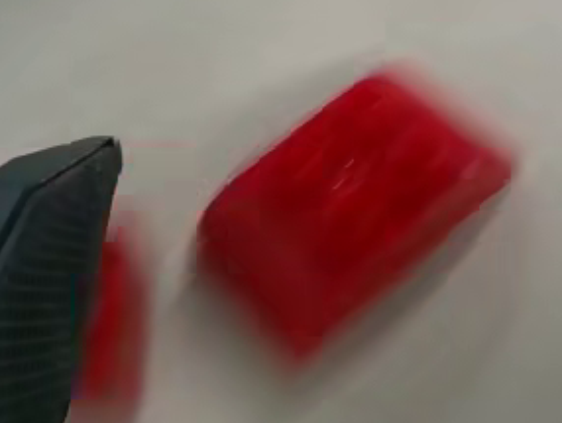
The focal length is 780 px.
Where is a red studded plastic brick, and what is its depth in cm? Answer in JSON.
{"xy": [333, 215], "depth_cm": 14.0}
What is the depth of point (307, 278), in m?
0.136
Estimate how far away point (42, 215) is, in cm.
7.5
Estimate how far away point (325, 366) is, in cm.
13.7
